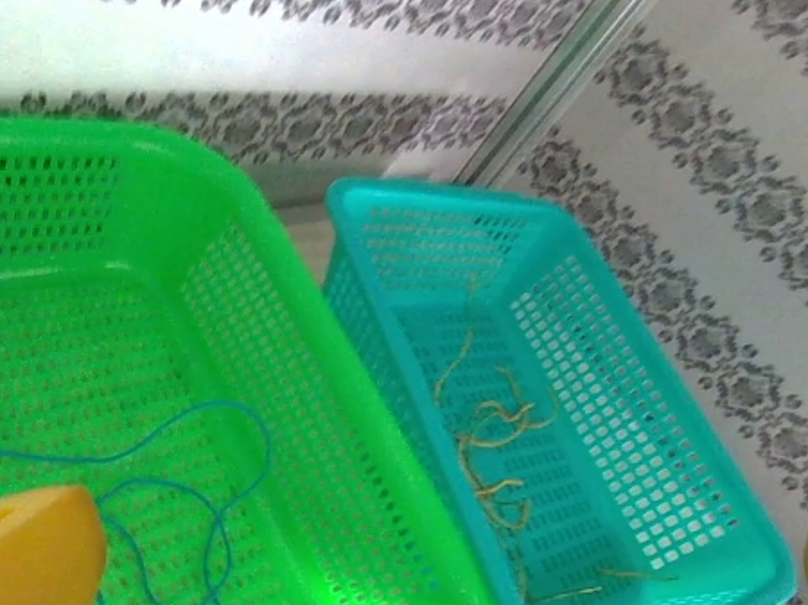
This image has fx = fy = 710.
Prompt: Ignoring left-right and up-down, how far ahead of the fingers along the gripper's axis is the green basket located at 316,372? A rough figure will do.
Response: 26 centimeters forward.

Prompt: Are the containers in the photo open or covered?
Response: Both containers are open at the top, with no lids on them.

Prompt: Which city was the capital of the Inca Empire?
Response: Cusco was the capital of the Inca Empire.

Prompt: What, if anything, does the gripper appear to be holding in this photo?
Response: No object can be seen in the grip of the yellow-orange finger visible at the edge of the photo.

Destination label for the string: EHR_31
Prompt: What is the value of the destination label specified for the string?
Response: The value is EHR_31.

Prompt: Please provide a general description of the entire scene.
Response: Two perforated plastic baskets, one bright green and one turquoise, stand beside pale surfaces decorated with bands of dark ornamental pattern. A thin blue cord is visible over the green basket, while several tan strands of string lie in the turquoise one. A rounded yellow-orange part is visible at the lower left edge.

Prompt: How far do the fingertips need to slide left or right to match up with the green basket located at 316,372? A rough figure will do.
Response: Something like 8 centimeters to the left.

